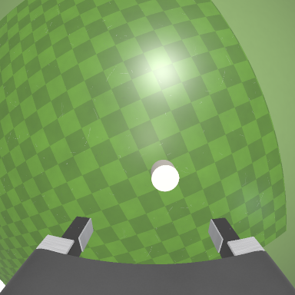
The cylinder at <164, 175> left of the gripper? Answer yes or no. no
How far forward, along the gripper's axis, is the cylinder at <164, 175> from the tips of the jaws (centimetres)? I'd say 9.9 centimetres.
